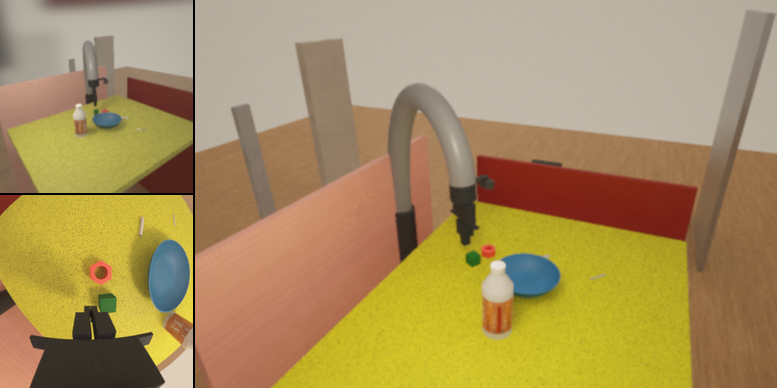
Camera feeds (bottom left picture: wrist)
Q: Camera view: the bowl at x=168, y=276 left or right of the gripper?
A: right
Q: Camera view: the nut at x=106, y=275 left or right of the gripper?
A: right
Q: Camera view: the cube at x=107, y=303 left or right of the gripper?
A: right
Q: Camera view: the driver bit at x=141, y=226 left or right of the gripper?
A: right
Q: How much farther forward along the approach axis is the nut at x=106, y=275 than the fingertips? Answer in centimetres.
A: roughly 3.1 centimetres
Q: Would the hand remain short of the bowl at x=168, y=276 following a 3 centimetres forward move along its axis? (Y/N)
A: Y
